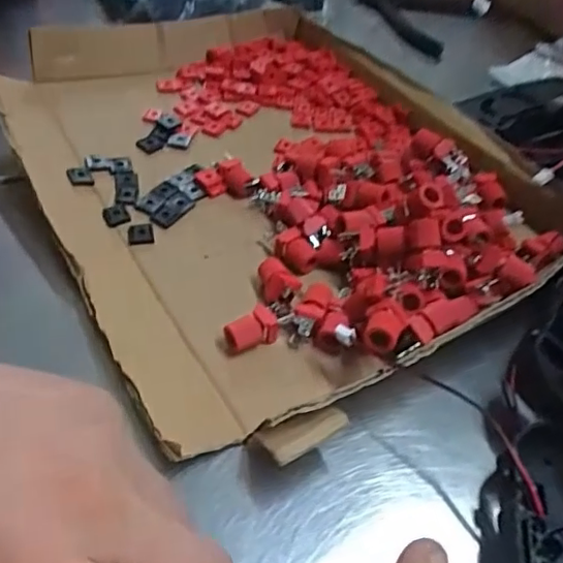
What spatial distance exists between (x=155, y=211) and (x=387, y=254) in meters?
0.134

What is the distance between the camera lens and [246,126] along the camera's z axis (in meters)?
0.429

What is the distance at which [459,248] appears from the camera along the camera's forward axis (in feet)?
1.013

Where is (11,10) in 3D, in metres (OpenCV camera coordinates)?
(-0.280, -0.281, 0.617)

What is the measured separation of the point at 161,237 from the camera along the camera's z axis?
335mm

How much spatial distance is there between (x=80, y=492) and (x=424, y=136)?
0.994 ft

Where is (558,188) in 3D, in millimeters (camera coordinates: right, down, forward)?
(155, -52, 349)

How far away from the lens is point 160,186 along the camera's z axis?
0.358 meters

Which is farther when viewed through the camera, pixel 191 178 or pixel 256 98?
pixel 256 98

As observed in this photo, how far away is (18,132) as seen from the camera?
377 millimetres

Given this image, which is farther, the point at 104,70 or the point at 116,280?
the point at 104,70

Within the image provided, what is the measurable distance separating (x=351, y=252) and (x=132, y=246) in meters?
0.120

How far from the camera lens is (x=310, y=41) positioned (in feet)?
1.554

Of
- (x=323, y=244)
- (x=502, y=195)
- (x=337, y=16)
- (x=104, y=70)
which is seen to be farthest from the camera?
(x=337, y=16)

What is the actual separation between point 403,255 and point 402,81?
0.630 feet

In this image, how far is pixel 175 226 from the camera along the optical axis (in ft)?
1.119

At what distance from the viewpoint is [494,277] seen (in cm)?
29.5

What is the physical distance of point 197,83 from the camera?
0.449 meters

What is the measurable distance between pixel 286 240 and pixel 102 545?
0.649ft

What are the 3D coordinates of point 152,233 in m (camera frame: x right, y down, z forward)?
(-0.072, -0.026, 0.332)

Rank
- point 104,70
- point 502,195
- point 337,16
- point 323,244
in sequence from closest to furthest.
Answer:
point 323,244, point 502,195, point 104,70, point 337,16

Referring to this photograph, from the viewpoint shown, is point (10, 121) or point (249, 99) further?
point (249, 99)

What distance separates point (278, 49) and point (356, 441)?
335 mm
